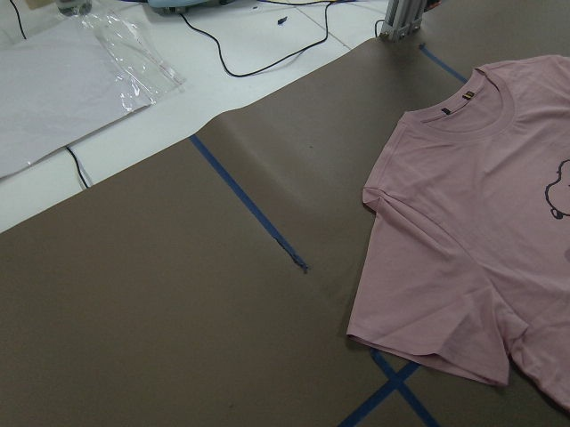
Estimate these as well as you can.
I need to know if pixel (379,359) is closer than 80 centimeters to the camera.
Yes
